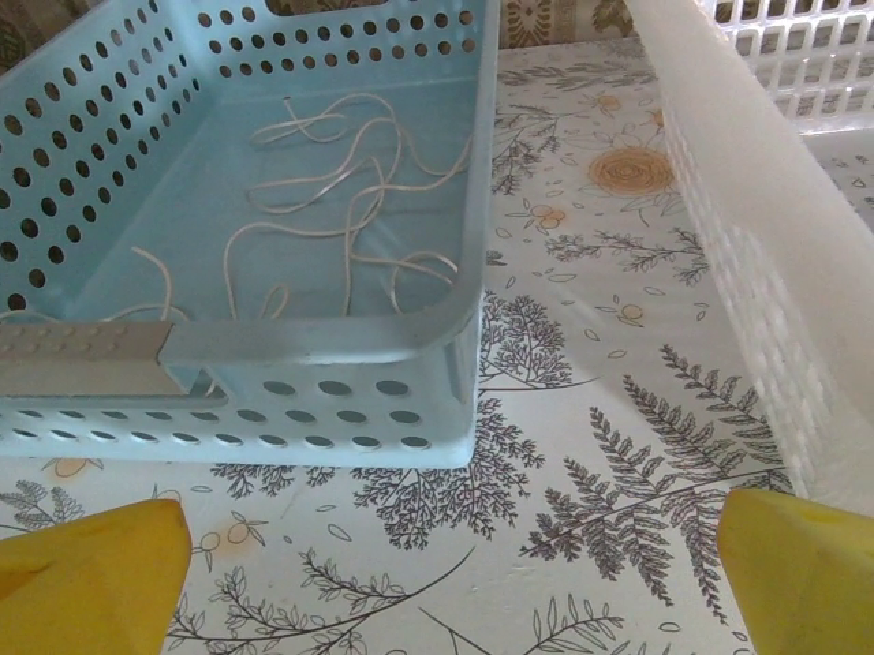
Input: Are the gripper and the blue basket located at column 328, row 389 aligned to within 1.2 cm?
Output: no
